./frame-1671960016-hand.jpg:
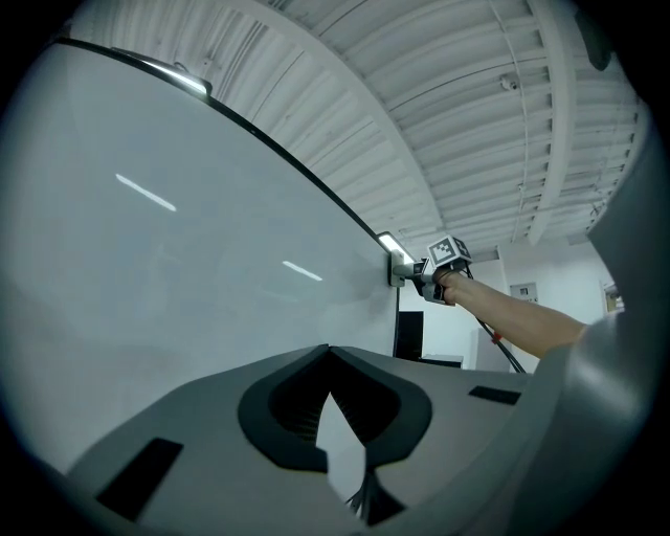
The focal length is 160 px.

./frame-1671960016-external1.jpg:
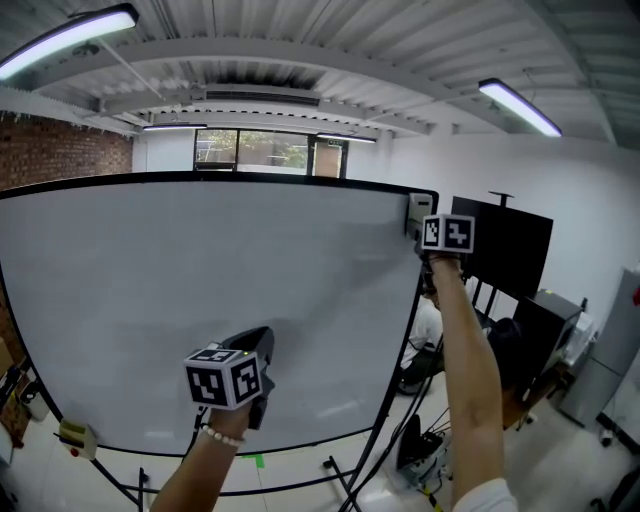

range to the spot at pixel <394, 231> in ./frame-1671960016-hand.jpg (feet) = 8
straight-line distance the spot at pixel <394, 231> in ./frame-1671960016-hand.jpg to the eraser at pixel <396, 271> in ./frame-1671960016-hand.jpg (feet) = 7
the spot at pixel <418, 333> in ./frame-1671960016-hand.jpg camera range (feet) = 6
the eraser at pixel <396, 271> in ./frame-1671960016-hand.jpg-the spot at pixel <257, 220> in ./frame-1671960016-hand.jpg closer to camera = spot at pixel <257, 220> in ./frame-1671960016-hand.jpg
